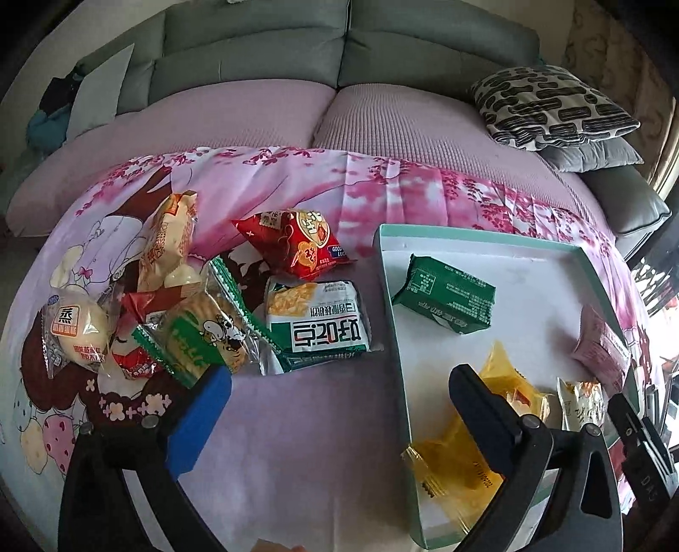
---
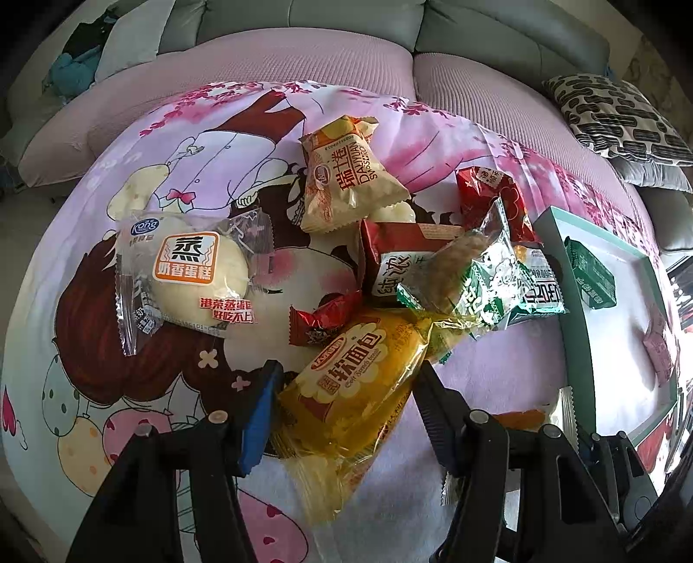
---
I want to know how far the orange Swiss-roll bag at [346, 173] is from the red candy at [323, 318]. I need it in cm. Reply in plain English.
Measured point to point, the orange Swiss-roll bag at [346, 173] and the red candy at [323, 318] are 8.7 centimetres apart.
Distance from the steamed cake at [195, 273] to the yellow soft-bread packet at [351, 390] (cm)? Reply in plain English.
The steamed cake at [195, 273] lies at a distance from the yellow soft-bread packet at [351, 390] of about 8.6 centimetres.
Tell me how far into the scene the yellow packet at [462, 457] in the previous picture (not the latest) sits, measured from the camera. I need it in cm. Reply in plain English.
The yellow packet at [462, 457] in the previous picture (not the latest) sits 10.5 centimetres from the camera.
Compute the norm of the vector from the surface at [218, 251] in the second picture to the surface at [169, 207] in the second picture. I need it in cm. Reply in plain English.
The Euclidean distance from the surface at [218, 251] in the second picture to the surface at [169, 207] in the second picture measures 9.4 centimetres.
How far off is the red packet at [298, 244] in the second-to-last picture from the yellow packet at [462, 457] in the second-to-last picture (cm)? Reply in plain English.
The distance separating the yellow packet at [462, 457] in the second-to-last picture and the red packet at [298, 244] in the second-to-last picture is roughly 16.0 centimetres.
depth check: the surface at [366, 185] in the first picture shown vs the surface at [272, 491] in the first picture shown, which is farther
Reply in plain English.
From the camera's viewpoint, the farther of the surface at [366, 185] in the first picture shown and the surface at [272, 491] in the first picture shown is the surface at [366, 185] in the first picture shown.
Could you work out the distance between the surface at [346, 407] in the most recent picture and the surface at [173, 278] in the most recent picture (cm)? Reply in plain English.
Measured point to point, the surface at [346, 407] in the most recent picture and the surface at [173, 278] in the most recent picture are 9.4 centimetres apart.
